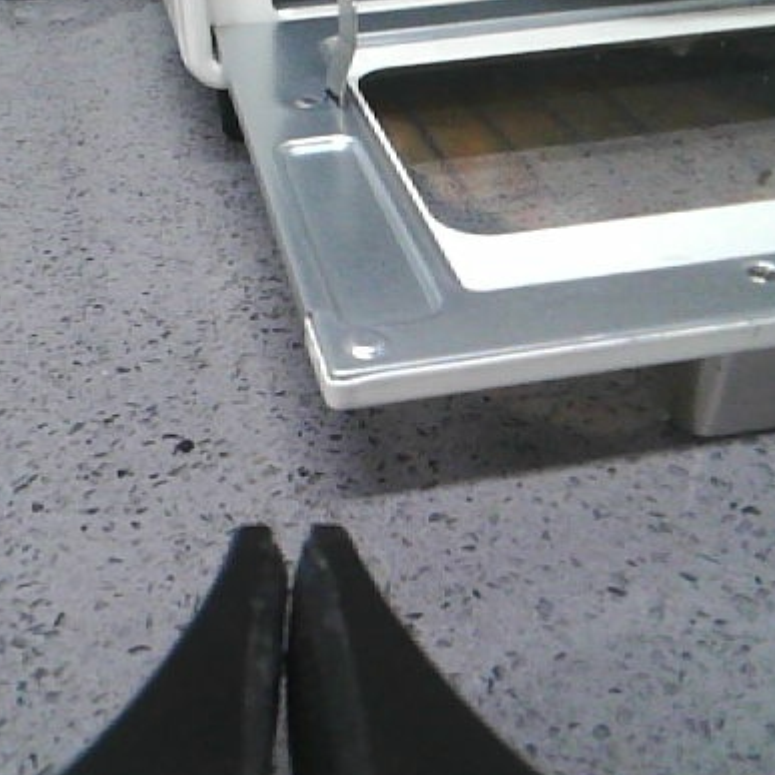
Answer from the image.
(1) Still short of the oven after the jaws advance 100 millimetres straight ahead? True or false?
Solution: True
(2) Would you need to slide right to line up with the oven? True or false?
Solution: True
